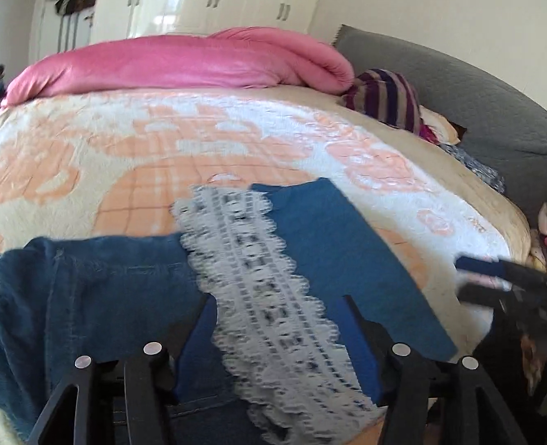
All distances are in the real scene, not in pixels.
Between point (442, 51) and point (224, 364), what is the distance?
210.8 centimetres

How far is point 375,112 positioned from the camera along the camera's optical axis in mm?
997

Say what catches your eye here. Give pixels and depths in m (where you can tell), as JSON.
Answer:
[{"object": "pink duvet", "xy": [181, 66], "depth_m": 0.659}, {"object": "white lace band", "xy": [267, 295]}, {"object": "blue pants", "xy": [124, 291], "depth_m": 0.133}, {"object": "striped cushion", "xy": [390, 94], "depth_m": 0.984}]

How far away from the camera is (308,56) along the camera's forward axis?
108.5cm

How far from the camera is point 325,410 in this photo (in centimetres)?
10.9

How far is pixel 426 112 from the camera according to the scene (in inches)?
42.41

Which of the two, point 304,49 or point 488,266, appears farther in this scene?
point 304,49

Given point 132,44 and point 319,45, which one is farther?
point 319,45

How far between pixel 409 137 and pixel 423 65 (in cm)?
87.3

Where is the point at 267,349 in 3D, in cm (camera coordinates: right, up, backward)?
(-0.4, -7.5, -13.5)

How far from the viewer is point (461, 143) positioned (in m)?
1.07

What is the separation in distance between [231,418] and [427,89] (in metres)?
1.77

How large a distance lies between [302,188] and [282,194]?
0.03m

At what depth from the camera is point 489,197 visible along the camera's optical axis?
0.64 metres

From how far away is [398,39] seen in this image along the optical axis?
136.8 cm

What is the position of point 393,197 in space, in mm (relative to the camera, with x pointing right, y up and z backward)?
(190, 42, -368)

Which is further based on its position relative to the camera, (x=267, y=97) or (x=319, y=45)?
(x=319, y=45)

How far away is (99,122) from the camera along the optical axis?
36.0 centimetres
